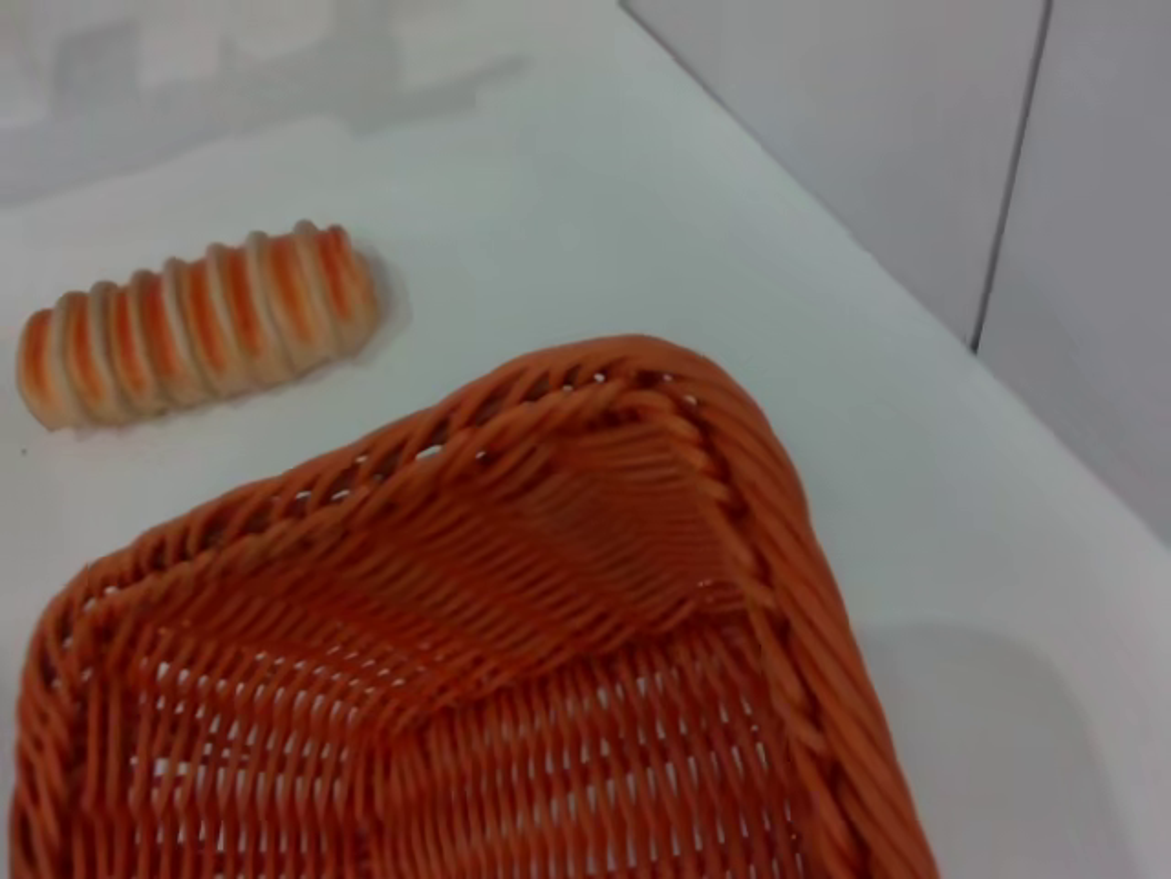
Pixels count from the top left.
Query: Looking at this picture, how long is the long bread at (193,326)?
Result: 13.8 cm
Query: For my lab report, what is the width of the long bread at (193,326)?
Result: 5.8 cm
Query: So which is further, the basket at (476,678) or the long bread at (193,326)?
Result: the long bread
